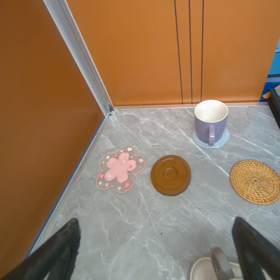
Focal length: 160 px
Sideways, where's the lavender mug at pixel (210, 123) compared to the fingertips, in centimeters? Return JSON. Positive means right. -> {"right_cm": 14.2}
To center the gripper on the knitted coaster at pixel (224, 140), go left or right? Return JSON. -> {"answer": "right"}
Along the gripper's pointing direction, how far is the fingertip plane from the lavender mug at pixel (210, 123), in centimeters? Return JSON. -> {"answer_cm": 30.8}
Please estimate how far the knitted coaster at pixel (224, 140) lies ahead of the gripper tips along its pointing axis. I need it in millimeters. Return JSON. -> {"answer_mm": 345}
